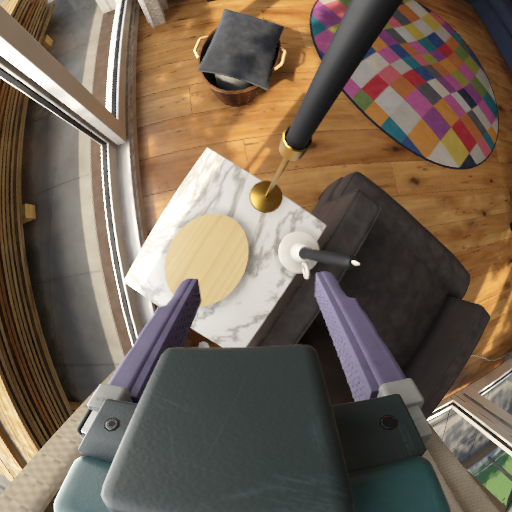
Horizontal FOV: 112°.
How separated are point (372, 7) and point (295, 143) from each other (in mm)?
158

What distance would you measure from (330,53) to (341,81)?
0.02 meters

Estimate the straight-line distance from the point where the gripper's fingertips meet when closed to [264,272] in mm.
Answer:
396

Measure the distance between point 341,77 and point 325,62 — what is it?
1.2 centimetres

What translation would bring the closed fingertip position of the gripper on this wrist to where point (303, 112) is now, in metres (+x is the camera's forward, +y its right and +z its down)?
(-0.003, 0.033, -0.122)

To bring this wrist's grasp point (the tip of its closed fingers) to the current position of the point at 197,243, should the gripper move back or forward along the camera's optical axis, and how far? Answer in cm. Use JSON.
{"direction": "forward", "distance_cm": 37.3}

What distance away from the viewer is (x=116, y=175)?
102.2 centimetres

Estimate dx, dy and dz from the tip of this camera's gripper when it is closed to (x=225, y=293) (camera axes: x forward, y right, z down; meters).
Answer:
(0.381, -0.065, 0.059)

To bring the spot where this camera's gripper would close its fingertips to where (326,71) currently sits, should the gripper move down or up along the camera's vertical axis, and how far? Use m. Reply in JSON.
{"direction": "up", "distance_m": 0.118}

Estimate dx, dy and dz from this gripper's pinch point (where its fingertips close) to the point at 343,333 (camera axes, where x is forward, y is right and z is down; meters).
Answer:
(-0.065, 0.036, 0.012)

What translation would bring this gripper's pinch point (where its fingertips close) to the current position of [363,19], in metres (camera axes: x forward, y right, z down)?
(-0.100, 0.042, -0.114)

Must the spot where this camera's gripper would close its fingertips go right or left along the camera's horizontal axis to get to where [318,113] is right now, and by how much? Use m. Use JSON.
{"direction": "right", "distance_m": 0.041}

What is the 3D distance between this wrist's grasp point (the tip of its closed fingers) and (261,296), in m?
0.40

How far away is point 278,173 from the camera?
346mm

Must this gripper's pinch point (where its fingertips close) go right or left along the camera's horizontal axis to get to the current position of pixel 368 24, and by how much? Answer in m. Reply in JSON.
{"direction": "right", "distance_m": 0.044}

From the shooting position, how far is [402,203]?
3.946 feet

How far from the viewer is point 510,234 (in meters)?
1.26

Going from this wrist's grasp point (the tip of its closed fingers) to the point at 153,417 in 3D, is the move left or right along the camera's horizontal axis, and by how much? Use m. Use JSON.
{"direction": "left", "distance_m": 0.016}

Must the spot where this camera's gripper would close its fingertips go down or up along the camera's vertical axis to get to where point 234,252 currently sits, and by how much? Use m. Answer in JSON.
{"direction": "up", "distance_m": 0.028}

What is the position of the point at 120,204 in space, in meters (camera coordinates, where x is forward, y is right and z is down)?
(1.045, -0.603, -0.229)
